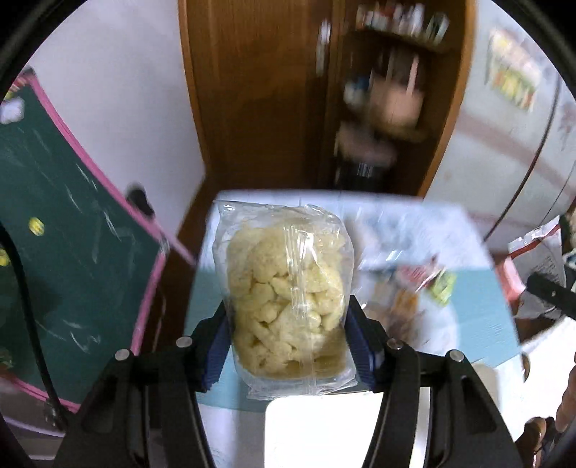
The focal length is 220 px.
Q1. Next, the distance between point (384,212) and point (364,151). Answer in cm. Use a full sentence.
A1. A straight line from point (384,212) to point (364,151) would be 71.1 cm long.

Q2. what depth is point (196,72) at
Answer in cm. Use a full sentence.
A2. The distance between the lens and point (196,72) is 95.9 cm.

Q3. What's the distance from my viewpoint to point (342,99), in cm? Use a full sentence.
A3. Looking through the camera, point (342,99) is about 108.6 cm away.

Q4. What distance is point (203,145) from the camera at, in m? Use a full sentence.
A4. The camera is separated from point (203,145) by 1.379 m.

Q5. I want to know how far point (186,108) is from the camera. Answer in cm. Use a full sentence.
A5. From the lens, point (186,108) is about 108.5 cm away.

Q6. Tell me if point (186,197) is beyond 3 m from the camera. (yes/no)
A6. No

